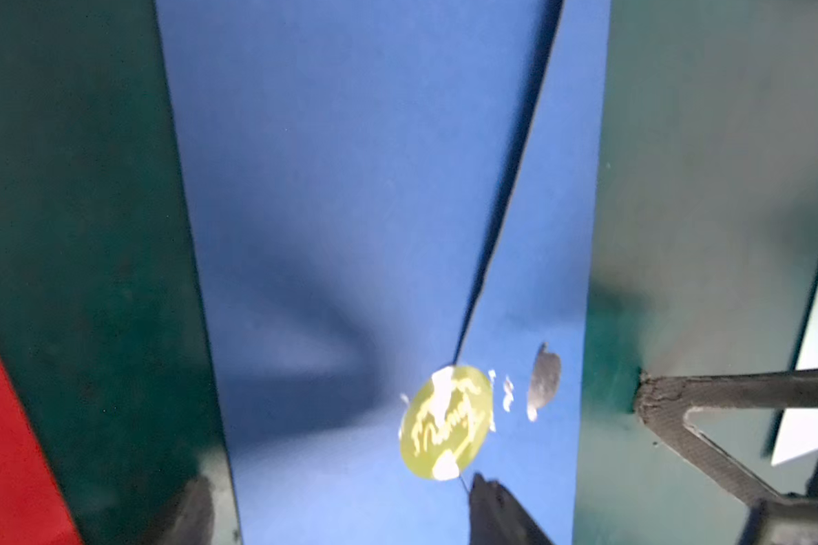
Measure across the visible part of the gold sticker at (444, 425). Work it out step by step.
Actual size ≈ 3.1 cm
Edges: (419, 476), (473, 368)
Apparent size = √((473 - 419)² + (476 - 368)²) = 121 px
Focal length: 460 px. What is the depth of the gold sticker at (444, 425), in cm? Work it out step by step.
Depth = focal length × actual size / apparent size = 460 × 3.1 / 121 = 11.8 cm
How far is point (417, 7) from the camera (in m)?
0.096
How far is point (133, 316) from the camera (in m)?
0.083
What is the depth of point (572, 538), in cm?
16.5
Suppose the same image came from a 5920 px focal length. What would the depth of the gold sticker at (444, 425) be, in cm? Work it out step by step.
Depth = focal length × actual size / apparent size = 5920 × 3.1 / 121 = 151.7 cm
